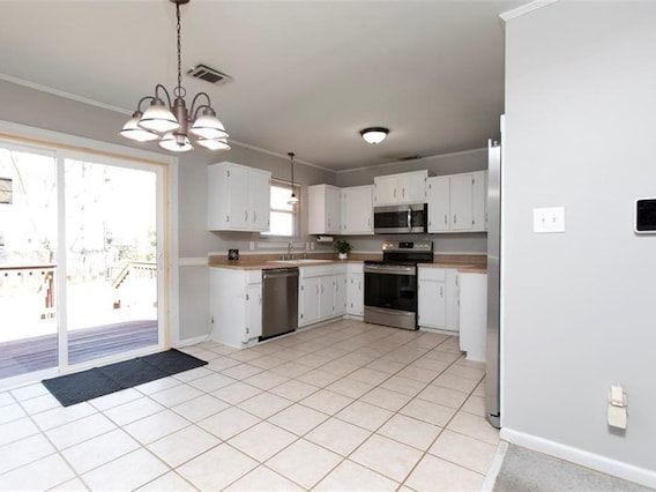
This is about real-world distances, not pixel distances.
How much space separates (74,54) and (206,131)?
1.51 m

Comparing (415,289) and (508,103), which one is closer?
(508,103)

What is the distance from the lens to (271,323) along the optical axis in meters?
4.19

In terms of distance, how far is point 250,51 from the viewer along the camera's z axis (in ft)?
7.87

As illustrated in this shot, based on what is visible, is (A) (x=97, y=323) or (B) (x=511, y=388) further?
(A) (x=97, y=323)

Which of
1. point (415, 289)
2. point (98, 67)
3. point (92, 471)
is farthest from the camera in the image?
point (415, 289)

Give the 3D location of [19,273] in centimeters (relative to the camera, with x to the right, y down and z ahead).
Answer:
(-335, 29, 349)

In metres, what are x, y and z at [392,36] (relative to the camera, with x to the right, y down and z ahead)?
(0.43, -1.41, 2.27)

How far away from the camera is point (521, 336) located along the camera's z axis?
206 centimetres

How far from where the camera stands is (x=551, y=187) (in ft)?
6.45

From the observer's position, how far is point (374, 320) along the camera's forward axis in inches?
201

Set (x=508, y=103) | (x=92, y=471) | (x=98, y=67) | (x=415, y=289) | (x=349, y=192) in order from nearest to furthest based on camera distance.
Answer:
1. (x=92, y=471)
2. (x=508, y=103)
3. (x=98, y=67)
4. (x=415, y=289)
5. (x=349, y=192)

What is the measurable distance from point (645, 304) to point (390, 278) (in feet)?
10.8

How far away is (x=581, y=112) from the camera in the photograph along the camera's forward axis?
1.89m

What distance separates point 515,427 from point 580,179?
4.96ft

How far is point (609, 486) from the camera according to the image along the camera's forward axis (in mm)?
1711

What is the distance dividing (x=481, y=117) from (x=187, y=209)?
3.55 m

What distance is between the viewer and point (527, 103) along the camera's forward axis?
2035 millimetres

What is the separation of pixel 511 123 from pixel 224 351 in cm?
348

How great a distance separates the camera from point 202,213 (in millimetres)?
4194

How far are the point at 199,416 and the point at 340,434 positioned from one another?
1.02m

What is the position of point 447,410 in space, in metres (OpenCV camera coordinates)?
(0.88, 1.22, 2.50)
